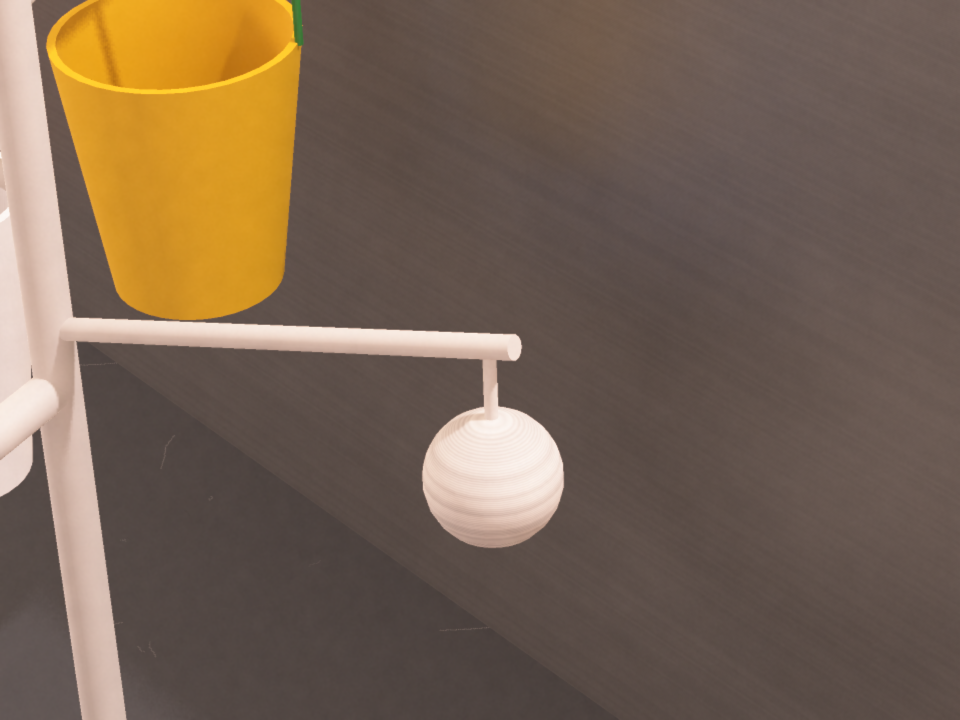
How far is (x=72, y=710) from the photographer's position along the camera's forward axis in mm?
1080

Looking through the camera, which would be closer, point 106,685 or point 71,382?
point 71,382

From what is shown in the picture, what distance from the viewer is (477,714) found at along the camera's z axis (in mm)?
1071

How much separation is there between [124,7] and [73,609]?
217 millimetres

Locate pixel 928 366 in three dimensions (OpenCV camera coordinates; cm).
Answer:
(13.7, 0.2, 84.9)

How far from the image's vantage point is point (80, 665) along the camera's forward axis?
91.2 centimetres

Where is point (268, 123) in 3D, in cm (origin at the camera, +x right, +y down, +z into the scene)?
(-7.1, -7.9, 93.1)

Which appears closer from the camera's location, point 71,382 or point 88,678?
point 71,382

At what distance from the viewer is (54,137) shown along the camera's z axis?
1.247 m

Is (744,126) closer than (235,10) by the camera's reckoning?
Yes

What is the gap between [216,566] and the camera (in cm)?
115.4

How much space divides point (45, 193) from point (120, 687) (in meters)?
0.191

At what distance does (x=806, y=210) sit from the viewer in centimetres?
86.5

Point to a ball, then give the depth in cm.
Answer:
[493, 477], 76.2 cm

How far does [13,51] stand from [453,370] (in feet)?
1.030

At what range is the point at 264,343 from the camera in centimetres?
79.7

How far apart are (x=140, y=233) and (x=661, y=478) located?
0.202m

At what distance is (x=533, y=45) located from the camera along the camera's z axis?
942 mm
